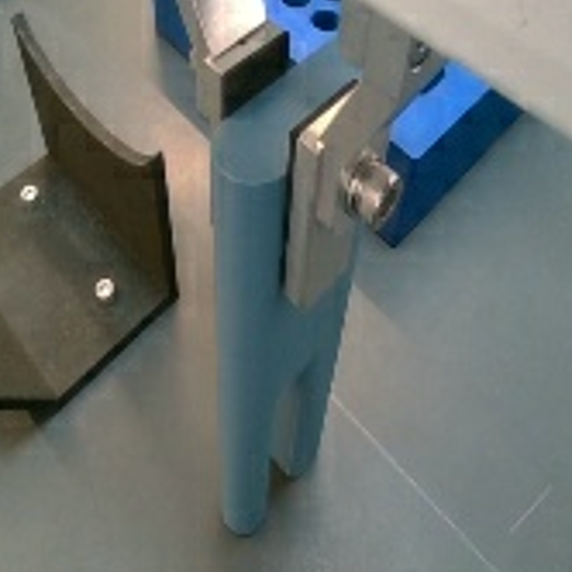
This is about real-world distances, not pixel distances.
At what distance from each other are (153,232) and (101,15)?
0.731ft

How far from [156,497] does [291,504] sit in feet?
0.20

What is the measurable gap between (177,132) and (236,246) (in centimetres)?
24.4

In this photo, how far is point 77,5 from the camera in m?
0.43

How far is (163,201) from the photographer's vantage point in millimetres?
252

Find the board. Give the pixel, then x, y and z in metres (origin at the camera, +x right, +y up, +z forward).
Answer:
[449, 129], at (0.086, 0.062, 0.301)

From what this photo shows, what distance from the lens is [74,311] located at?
0.903 feet

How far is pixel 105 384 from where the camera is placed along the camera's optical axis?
0.867 feet

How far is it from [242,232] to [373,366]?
166mm

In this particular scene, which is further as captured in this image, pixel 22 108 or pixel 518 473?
pixel 22 108

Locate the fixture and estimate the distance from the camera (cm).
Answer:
[25, 232], 30.0 cm

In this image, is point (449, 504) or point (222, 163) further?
point (449, 504)

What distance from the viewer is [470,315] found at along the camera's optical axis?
302 mm

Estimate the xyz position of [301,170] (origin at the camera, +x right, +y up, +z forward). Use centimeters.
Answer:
(0.3, 1.9, 12.2)

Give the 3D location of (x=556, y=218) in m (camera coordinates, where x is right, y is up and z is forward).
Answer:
(0.163, 0.030, 0.344)

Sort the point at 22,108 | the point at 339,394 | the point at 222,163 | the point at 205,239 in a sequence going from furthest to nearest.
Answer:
the point at 22,108 → the point at 205,239 → the point at 339,394 → the point at 222,163

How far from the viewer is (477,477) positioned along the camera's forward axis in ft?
0.84

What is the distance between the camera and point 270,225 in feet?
0.43

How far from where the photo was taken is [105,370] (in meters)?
0.27
